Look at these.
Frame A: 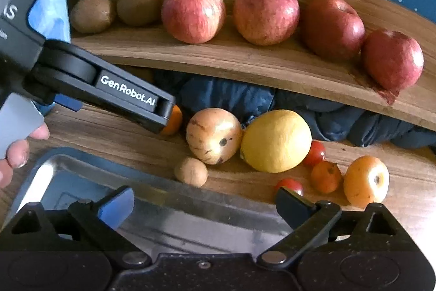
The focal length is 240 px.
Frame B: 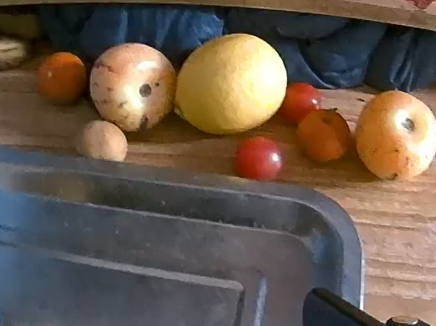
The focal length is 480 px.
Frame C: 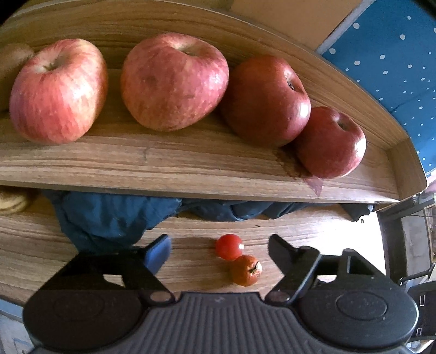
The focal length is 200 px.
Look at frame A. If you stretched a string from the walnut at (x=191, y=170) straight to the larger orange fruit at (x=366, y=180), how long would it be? 15.3 centimeters.
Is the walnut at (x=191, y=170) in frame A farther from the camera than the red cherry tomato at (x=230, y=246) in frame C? Yes.
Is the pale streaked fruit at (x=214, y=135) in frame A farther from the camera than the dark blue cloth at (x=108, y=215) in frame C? Yes.
